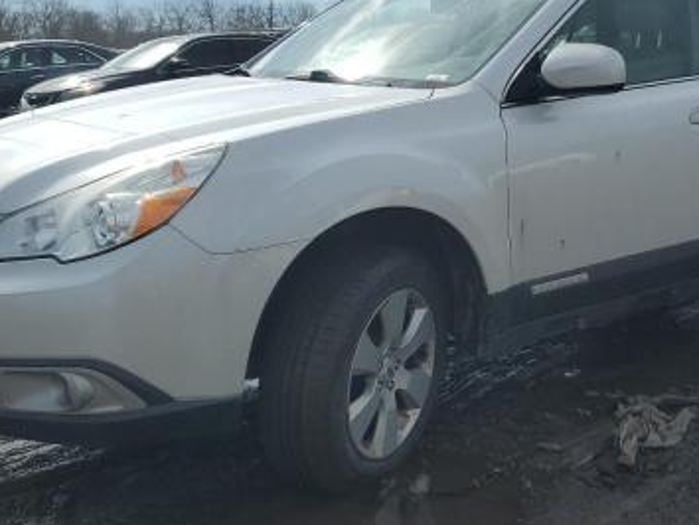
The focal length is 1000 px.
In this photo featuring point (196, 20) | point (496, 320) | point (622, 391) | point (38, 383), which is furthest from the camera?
point (196, 20)

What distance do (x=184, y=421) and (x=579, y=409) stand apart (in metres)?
1.78

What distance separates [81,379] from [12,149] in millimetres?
921

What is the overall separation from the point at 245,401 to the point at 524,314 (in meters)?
1.12

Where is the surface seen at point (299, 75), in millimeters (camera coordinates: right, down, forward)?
(-212, -796, 4269)

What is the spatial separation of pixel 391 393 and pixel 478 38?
1.42m

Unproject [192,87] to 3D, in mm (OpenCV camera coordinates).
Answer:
(-643, -723, 4184)

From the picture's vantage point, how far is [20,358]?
2925 millimetres

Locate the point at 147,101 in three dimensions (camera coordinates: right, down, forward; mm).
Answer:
(-764, -614, 3873)

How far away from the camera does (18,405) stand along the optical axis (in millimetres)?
2991

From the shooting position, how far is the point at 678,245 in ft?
13.5

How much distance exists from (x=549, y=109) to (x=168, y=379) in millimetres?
1699

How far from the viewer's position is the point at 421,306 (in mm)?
3456

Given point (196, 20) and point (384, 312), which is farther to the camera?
point (196, 20)

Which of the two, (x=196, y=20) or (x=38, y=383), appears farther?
(x=196, y=20)

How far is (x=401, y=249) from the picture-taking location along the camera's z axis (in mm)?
3384

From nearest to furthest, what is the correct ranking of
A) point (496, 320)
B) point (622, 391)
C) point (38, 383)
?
point (38, 383)
point (496, 320)
point (622, 391)

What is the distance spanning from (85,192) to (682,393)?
2.62 meters

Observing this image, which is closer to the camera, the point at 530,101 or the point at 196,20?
the point at 530,101

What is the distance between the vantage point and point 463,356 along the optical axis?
384 centimetres

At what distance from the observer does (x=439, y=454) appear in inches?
146

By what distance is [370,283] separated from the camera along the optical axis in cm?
323

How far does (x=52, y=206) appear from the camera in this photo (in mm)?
3002
